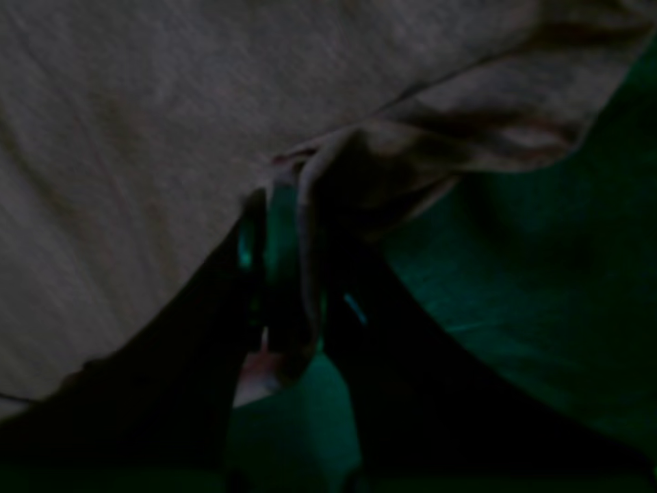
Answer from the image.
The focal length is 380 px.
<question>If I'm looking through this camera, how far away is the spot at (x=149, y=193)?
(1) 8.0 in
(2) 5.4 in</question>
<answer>2</answer>
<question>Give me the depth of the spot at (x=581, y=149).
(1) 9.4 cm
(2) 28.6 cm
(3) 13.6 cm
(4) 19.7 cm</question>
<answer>1</answer>
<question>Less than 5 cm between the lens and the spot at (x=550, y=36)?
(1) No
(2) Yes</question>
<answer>1</answer>
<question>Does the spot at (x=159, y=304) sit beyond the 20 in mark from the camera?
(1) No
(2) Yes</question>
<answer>1</answer>
